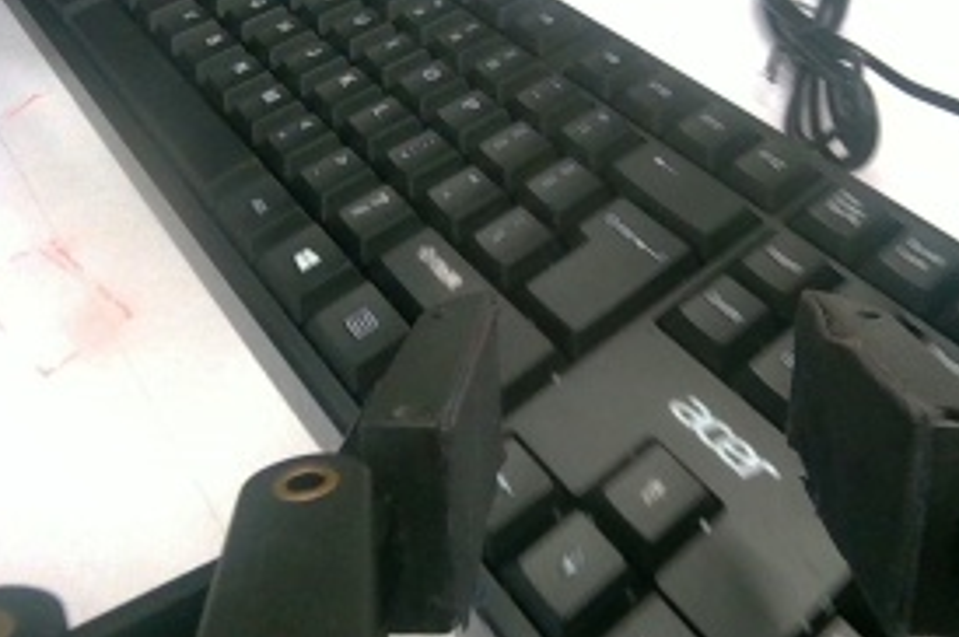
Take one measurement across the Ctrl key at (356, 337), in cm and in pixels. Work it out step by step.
Physical size ~ 1.6 cm
Edge pixels: (333, 361), (389, 304)
Size in the image = sqrt((389 - 333)**2 + (361 - 304)**2) = 80 px
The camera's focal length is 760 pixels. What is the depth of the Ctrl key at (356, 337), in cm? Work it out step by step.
Distance = focal length * physical size / size in the image = 760 * 1.6 / 80 = 15.2 cm
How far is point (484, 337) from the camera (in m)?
0.090
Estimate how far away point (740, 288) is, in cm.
15.9
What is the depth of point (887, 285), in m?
0.161
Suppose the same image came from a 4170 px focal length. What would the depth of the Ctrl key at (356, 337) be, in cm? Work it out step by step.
Distance = focal length * physical size / size in the image = 4170 * 1.6 / 80 = 83.4 cm
